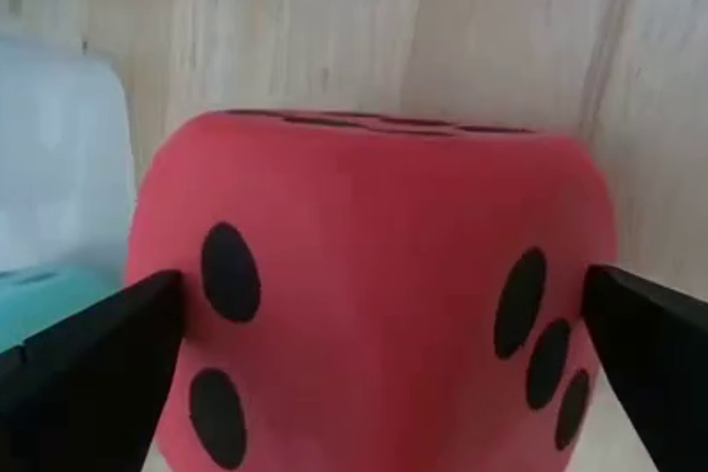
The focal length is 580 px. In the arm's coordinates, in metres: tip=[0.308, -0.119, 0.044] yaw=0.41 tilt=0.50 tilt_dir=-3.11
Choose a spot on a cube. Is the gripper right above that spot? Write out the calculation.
Cube: pixel (377, 307)
Going straight down, the gripper lands at: (380, 286)
Offset right in the picture ≈ 0.009 m
Offset up in the picture ≈ 0.007 m (measured parallel to the ground, though from here the point appears below the landing spot)
Picture right, in the arm's axes = (cos(yaw), sin(yaw)) = (cos(0.41), sin(0.41)) = (0.917, 0.399)
Picture up, in the arm's axes = (-sin(yaw), cos(yaw)) = (-0.399, 0.917)
Move = offset right × picture right + offset up × picture up = 0.009 × (0.917, 0.399) + 0.007 × (-0.399, 0.917) = (0.005, 0.010) m
New position = tip + move = (0.308, -0.119) + (0.005, 0.010) = (0.313, -0.109) m
Length of the move = √(0.005² + 0.010²) = 0.011 m
Lined up (within 0.02 m)? 0.011 < 0.02, so yes
